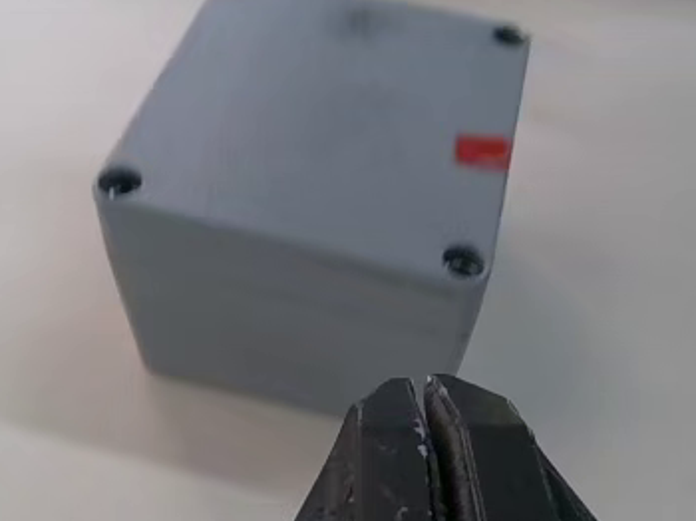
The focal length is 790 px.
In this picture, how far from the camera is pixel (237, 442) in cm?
~16.9 cm
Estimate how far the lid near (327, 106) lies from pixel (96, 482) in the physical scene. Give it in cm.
~9.0 cm
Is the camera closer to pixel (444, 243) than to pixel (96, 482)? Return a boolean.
True
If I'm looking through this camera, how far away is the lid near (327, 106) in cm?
~15.5 cm
